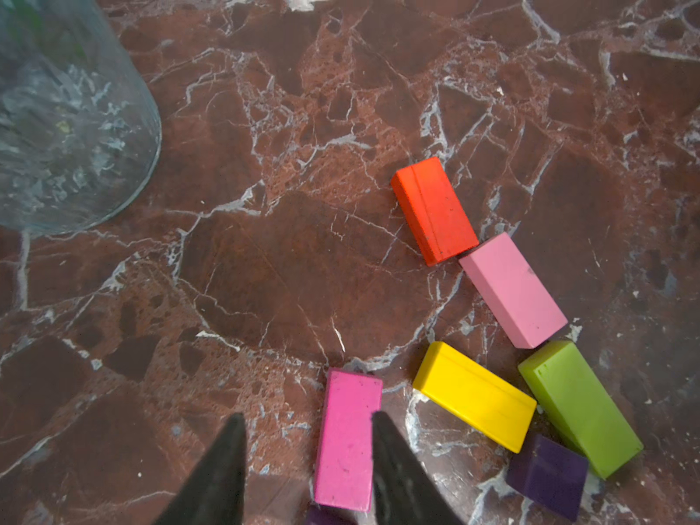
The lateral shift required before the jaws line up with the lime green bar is 15.2 centimetres to the right.
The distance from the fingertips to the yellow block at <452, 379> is 10.5 centimetres.
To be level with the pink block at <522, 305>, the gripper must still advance 8.1 centimetres.
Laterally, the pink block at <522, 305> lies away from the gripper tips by 12.5 centimetres to the right.
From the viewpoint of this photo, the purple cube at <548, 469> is 15.4 centimetres away.
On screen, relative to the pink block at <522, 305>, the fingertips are lower.
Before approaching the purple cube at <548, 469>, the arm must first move 12.7 centimetres to the right and 7.3 centimetres down.
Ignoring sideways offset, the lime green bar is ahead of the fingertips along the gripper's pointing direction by 4.7 centimetres.
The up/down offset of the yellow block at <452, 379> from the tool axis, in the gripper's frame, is 4.0 centimetres down.
